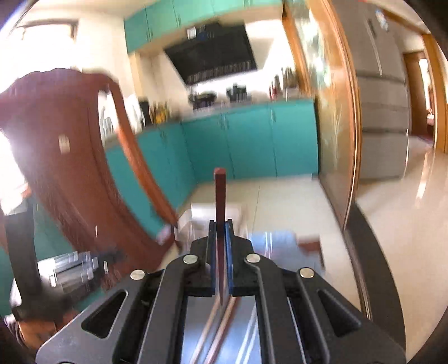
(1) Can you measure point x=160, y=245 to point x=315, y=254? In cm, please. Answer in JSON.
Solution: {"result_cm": 38.1}
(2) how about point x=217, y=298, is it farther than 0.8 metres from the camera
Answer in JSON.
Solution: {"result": false}
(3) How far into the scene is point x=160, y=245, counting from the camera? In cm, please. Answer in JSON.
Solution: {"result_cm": 39.1}
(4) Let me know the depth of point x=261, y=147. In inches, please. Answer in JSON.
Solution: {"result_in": 59.1}
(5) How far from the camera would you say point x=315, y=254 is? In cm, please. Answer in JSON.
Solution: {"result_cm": 34.6}
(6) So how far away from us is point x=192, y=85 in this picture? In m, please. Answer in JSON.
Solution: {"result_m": 1.803}
